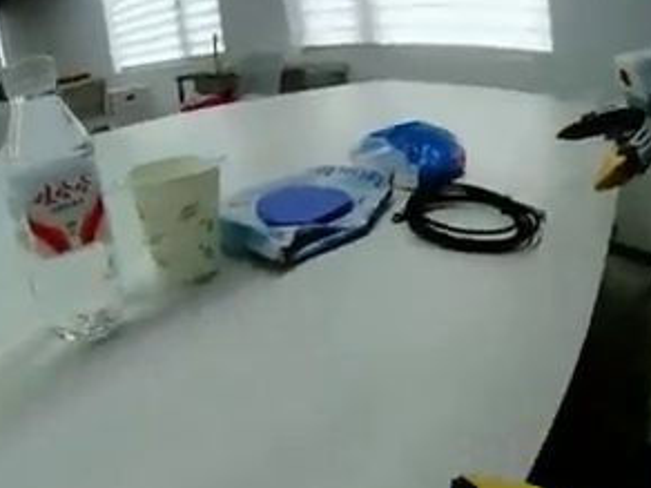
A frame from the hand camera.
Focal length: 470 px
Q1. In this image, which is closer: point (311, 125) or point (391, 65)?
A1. Point (311, 125).

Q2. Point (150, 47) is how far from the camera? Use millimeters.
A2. ~4067mm.

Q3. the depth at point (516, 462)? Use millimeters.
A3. ~186mm.

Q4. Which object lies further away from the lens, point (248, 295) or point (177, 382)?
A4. Point (248, 295).

